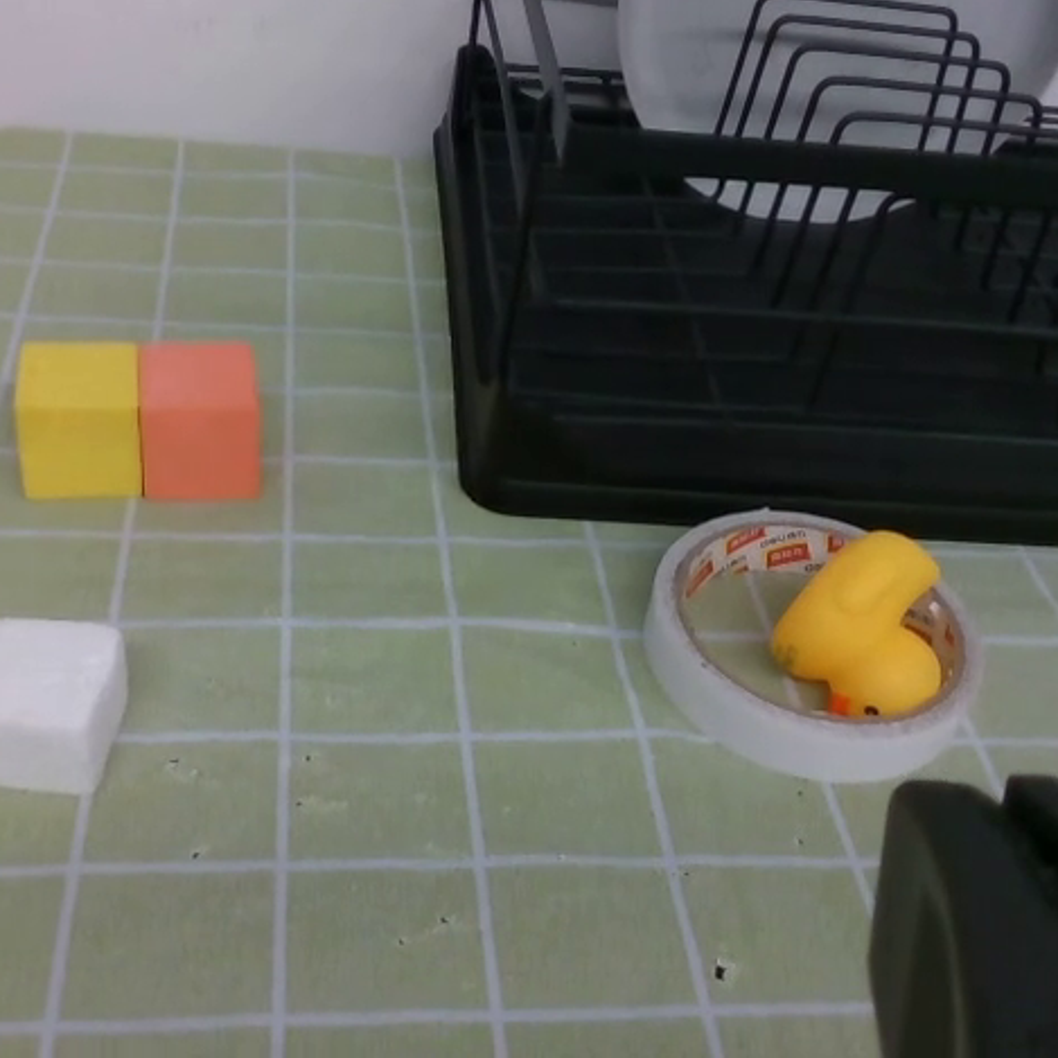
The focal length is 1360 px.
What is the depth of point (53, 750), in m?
0.34
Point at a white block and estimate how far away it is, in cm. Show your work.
Location: (41, 702)
Edges: (27, 790), (48, 620)
Size in pixels = sqrt((48 - 27)**2 + (790 - 620)**2) = 171 px
Real size ~ 4.4 cm
Distance = focal length * real size / size in pixels = 1360 * 4.4 / 171 = 35.0 cm
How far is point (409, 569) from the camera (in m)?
0.44
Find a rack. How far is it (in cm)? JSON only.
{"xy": [761, 450], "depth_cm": 46.5}
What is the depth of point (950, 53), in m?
0.62
